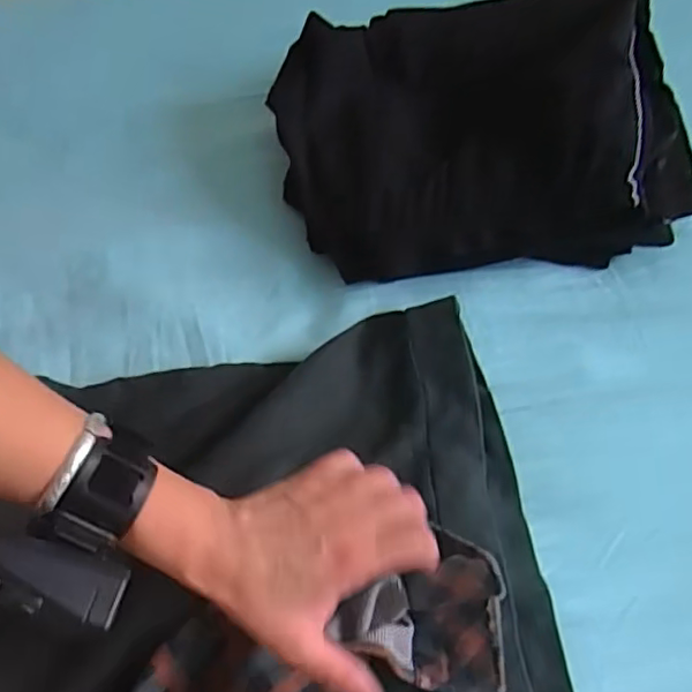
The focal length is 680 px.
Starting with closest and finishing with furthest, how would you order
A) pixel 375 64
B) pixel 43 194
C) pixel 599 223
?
pixel 599 223, pixel 375 64, pixel 43 194

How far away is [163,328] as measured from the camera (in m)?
0.55

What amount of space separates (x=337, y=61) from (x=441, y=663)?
0.50 m

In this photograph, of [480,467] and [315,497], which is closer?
[315,497]

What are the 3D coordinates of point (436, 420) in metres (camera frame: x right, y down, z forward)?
(0.065, 0.054, 0.498)

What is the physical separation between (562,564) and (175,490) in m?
0.27

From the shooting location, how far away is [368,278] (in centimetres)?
58.1

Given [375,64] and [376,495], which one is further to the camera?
[375,64]

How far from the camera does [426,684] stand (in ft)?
1.34

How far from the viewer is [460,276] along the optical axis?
582 millimetres

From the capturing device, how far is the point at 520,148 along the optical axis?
562 millimetres

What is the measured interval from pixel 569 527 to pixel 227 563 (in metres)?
0.25

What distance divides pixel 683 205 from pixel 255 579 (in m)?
0.46

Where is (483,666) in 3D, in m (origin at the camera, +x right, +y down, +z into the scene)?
(0.083, 0.194, 0.414)

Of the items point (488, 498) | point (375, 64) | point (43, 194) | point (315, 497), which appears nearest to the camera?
point (315, 497)

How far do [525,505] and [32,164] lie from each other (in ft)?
1.92

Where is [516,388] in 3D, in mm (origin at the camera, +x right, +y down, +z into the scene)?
(130, 33, 533)

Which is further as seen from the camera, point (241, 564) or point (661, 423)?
point (661, 423)

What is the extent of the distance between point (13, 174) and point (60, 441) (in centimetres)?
50.8

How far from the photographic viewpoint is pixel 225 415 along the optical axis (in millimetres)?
495

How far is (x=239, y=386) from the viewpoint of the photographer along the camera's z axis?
514mm

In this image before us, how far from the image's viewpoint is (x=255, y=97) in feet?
2.29

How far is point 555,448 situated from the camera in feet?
1.68
